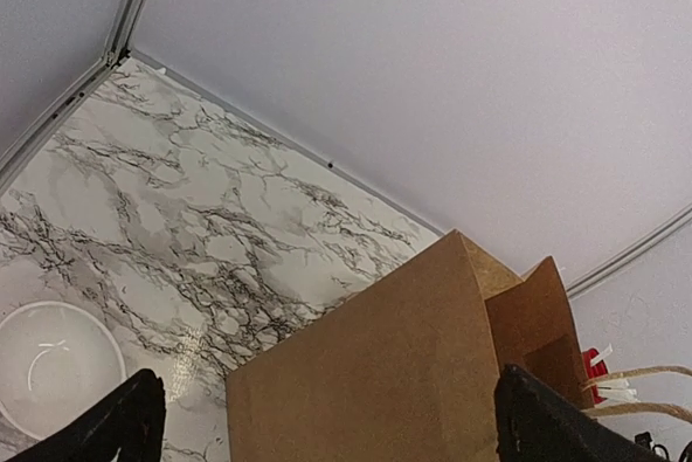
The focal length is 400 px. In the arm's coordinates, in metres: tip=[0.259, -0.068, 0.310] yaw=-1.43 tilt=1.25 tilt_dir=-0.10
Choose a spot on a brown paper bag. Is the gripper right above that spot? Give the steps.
Brown paper bag: at (389, 379)
Where the gripper would land: (137, 438)
Offset right in the picture ≈ 0.086 m
Offset up in the picture ≈ 0.031 m
Picture right, in the arm's axes = (cos(yaw), sin(yaw)) = (cos(-1.43), sin(-1.43)) = (0.140, -0.990)
Picture up, in the arm's axes = (-sin(yaw), cos(yaw)) = (0.990, 0.140)
Move = offset right × picture right + offset up × picture up = 0.086 × (0.140, -0.990) + 0.031 × (0.990, 0.140) = (0.043, -0.081) m
Target = tip + move = (0.259, -0.068) + (0.043, -0.081) = (0.302, -0.149) m
Distance to move = √(0.043² + (-0.081)²) = 0.092 m
Lined up (within 0.02 m)? 0.092 ≥ 0.02, so no
